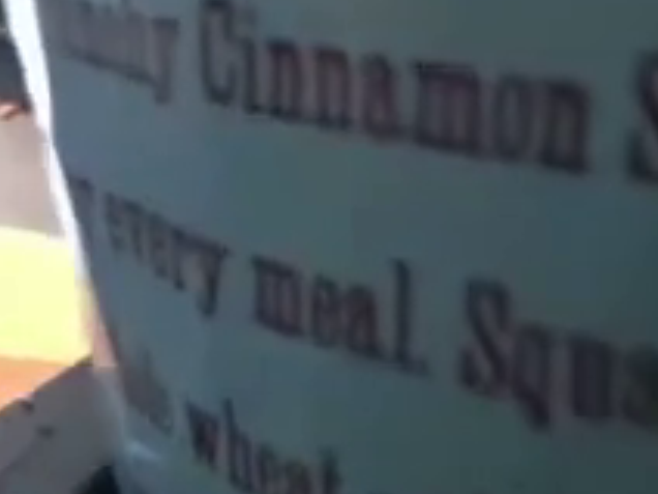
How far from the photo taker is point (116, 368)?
6.5 centimetres

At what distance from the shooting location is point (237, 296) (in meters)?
0.055

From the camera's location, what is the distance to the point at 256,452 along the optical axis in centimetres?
5.7

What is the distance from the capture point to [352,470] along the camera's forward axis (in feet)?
0.178

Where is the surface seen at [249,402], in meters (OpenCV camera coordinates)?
(-0.004, 0.008, 0.056)

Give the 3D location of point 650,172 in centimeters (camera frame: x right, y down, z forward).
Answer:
(1.4, -0.3, 4.3)

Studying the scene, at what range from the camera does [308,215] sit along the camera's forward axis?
0.051m

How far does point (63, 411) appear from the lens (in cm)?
7.6

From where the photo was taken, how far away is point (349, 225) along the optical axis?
5.0cm

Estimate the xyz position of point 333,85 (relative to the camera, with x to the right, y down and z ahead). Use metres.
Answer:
(0.000, -0.008, 0.048)

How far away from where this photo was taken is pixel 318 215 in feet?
0.166

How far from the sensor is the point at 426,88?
46mm
